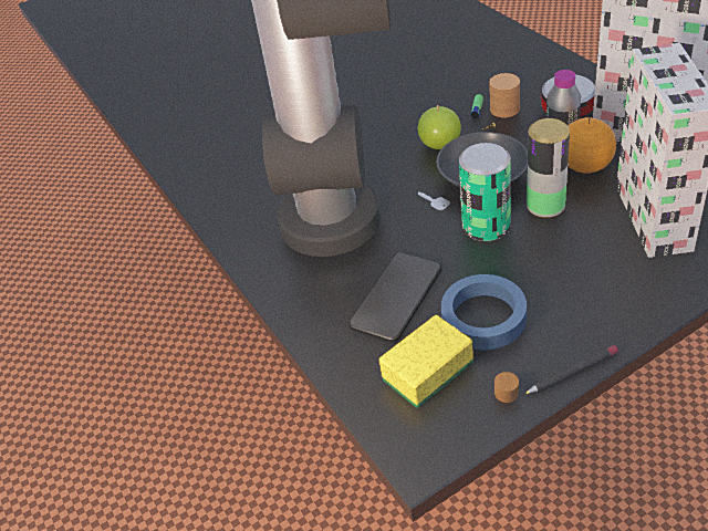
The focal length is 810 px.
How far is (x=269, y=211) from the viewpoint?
1.207 meters

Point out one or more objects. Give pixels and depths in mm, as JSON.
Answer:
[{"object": "can", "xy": [548, 167], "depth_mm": 1053}, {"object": "phone", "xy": [395, 297], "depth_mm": 1037}, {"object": "pen", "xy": [573, 370], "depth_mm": 916}]

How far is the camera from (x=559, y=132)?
1.033 meters

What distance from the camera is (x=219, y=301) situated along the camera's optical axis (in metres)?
2.079

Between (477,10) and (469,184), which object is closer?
(469,184)

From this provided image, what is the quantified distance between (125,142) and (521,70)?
690 millimetres

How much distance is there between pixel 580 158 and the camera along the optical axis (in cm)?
113.4

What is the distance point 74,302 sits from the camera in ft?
7.047

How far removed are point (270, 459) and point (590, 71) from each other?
1.002 m

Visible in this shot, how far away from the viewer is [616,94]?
1.167 meters

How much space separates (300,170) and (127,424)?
3.374 feet

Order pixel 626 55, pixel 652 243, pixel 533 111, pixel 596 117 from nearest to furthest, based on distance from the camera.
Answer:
pixel 652 243 → pixel 626 55 → pixel 596 117 → pixel 533 111

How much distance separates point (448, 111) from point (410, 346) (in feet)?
1.485

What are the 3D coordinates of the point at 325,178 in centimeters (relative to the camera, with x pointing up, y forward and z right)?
(11.2, 104.5, -3.6)

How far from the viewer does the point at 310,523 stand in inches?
62.94

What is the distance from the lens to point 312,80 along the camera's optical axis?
0.977m

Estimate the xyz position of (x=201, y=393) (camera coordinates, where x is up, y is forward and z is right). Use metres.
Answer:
(-0.292, 1.872, -0.347)

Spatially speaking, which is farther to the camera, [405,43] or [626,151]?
[405,43]
